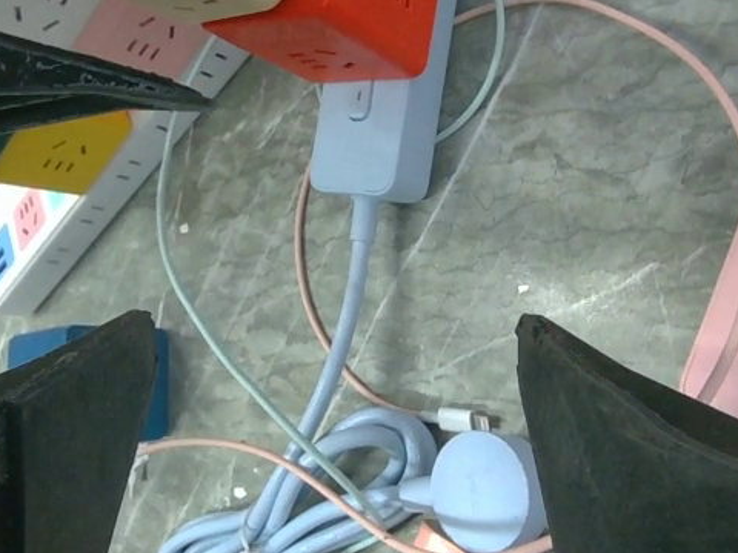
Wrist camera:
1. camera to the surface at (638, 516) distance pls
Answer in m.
roughly 0.086 m
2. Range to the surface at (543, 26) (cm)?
roughly 24.7 cm
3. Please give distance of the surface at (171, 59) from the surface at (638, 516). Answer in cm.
roughly 31.0 cm
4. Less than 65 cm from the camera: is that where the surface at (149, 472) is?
yes
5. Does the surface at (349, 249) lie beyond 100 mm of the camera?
yes
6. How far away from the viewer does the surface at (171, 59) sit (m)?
roughly 0.328 m
